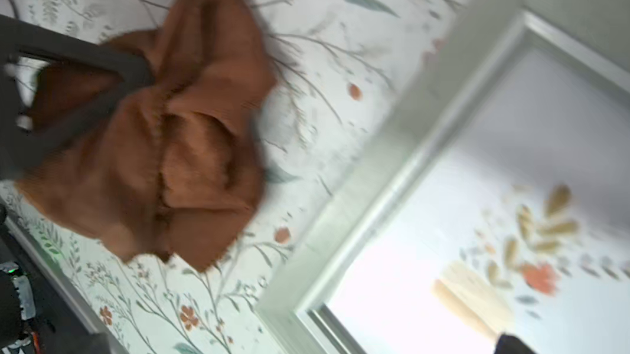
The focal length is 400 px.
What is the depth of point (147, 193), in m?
0.205
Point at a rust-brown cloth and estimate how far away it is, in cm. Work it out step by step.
Position in the image: (155, 184)
Endpoints: (105, 246), (251, 13)
Size in the image = sqrt((251 - 105)^2 + (246 - 13)^2) = 275 px
Actual size: about 13.8 cm
Distance = focal length * actual size / size in the image = 400 * 13.8 / 275 = 20.1 cm
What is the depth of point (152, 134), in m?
0.201
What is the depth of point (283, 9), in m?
0.216
